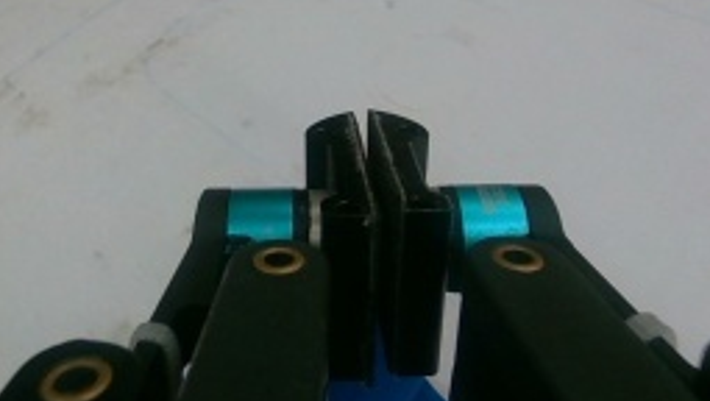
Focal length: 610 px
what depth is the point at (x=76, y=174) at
27.5 centimeters, roughly.
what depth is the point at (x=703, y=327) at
20.7 centimeters, roughly.
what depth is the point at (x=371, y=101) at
27.8 centimeters, roughly.
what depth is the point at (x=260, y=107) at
28.5 centimeters, roughly.
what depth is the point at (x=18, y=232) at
25.9 centimeters, roughly.
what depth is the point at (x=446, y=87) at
27.8 centimeters, roughly.
